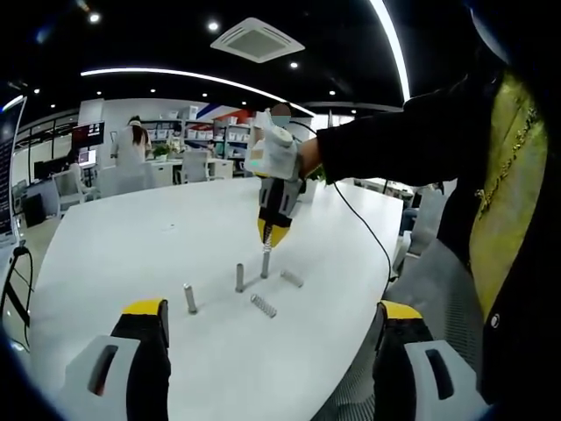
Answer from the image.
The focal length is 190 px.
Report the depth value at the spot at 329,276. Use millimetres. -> 391 mm
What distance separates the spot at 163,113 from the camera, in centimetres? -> 379 cm
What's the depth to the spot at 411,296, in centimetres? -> 25 cm
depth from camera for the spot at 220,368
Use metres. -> 0.17 m
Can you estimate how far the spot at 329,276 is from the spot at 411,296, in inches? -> 8 in
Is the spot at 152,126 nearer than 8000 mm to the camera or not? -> yes
